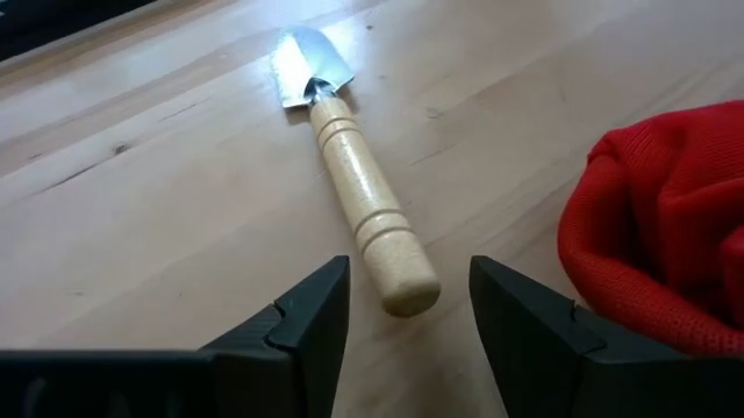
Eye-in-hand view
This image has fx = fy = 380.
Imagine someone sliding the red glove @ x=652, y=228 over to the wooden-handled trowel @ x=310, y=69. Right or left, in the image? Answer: Left
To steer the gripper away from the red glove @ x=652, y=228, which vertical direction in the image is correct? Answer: Down
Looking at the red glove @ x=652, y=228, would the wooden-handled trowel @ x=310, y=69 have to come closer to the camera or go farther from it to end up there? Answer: Closer
